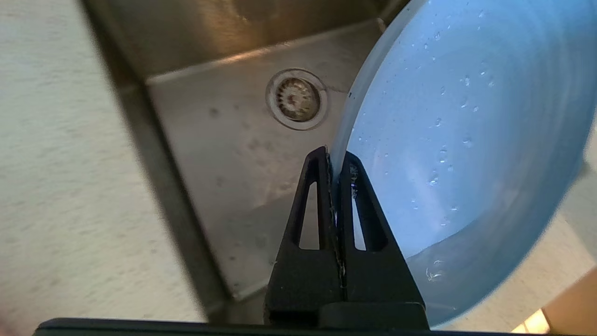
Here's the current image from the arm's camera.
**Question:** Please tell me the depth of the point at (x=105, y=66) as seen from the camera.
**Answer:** The scene depth at the point at (x=105, y=66) is 11.1 in.

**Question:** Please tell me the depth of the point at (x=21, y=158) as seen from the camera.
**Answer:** The scene depth at the point at (x=21, y=158) is 9.5 in.

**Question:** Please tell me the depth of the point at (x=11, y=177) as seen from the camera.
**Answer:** The scene depth at the point at (x=11, y=177) is 9.3 in.

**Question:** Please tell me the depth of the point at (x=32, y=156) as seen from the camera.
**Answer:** The scene depth at the point at (x=32, y=156) is 9.6 in.

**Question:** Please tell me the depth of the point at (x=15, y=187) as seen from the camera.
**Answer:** The scene depth at the point at (x=15, y=187) is 9.3 in.

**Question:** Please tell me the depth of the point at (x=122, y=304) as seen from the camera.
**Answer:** The scene depth at the point at (x=122, y=304) is 9.9 in.

